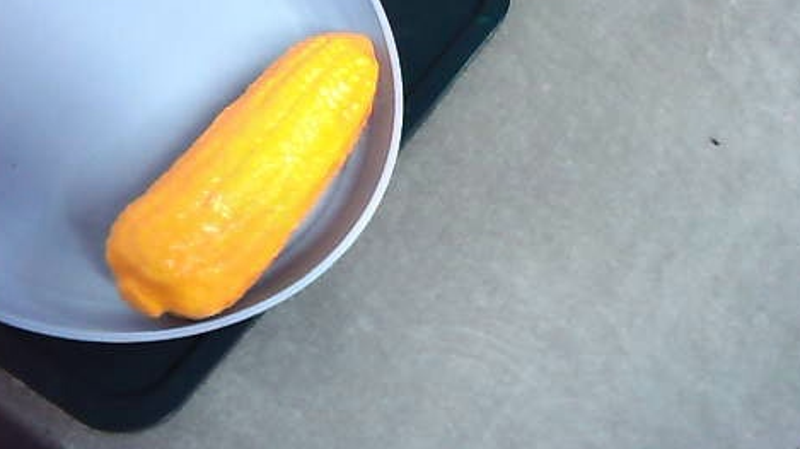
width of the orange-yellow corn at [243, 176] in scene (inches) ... 1.9
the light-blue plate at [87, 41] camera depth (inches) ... 12.2
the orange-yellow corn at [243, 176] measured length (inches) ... 5.0
